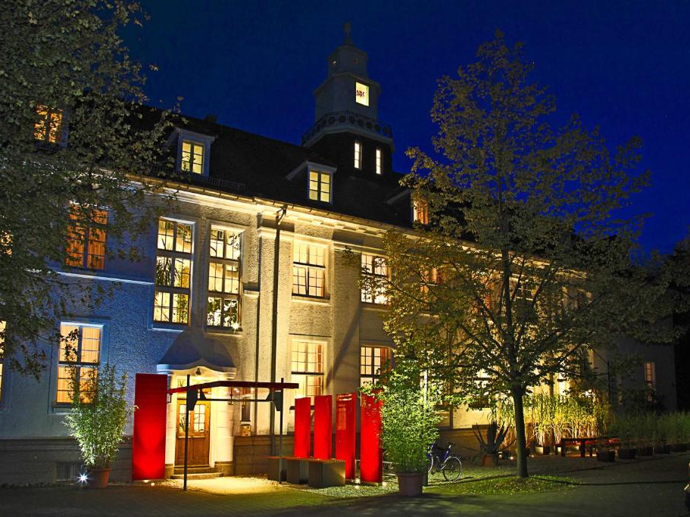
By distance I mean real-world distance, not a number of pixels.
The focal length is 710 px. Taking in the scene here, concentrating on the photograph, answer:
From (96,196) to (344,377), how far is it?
45.9 ft

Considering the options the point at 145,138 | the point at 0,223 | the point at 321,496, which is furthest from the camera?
the point at 321,496

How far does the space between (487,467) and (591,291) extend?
26.7 ft

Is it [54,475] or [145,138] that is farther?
[54,475]

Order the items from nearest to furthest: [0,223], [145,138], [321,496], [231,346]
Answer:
[0,223] → [145,138] → [321,496] → [231,346]

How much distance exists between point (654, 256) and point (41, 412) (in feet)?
53.6

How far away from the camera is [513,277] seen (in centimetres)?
1973

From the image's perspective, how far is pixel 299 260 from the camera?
2454cm

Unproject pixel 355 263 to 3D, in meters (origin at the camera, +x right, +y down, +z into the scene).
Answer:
(0.30, 0.15, 20.26)

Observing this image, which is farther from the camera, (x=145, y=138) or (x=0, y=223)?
(x=145, y=138)

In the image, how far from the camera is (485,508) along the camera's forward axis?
552 inches

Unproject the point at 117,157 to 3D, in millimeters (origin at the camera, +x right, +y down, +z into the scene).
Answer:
(-4286, -1915, 13306)

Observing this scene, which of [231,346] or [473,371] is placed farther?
[231,346]

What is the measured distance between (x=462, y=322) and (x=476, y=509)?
16.8ft

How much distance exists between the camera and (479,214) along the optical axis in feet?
59.2

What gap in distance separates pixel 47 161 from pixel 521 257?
12909 millimetres

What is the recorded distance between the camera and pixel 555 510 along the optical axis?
13583 mm

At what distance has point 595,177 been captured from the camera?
1784cm

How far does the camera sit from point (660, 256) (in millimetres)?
17819

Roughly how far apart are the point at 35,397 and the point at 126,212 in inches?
333

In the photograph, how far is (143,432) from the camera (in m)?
19.6

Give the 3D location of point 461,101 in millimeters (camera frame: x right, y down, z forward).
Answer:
(3054, -4127, 18609)

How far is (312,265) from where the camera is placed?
24767mm
